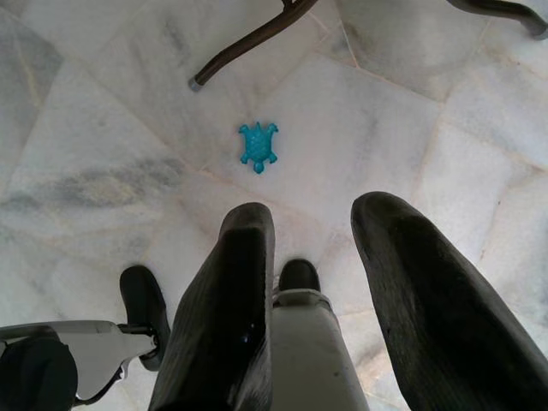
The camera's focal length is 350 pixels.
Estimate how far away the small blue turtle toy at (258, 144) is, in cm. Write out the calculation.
True size ≈ 9.1 cm
Edge pixels: (258, 122), (258, 173)
Size in the image = 173 - 122 = 51 px
Distance = focal length × true size / size in the image = 350 × 9.1 / 51 = 62.5 cm
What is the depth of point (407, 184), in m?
0.614
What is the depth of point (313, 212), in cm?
62.1
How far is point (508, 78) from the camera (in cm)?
60.9
